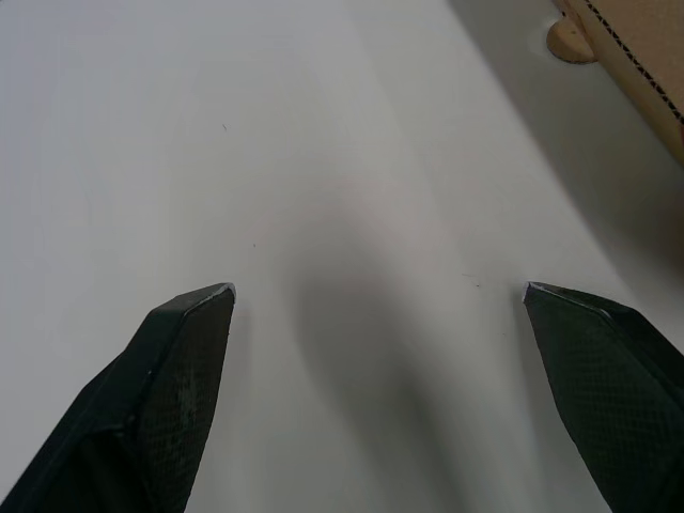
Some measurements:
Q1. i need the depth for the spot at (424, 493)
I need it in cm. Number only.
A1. 9.4

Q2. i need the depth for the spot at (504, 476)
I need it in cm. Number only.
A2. 9.2

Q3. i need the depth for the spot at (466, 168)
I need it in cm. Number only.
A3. 12.2

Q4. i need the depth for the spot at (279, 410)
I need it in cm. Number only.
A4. 10.7

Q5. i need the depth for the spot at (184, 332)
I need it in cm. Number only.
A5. 7.0

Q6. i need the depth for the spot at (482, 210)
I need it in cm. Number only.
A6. 11.6

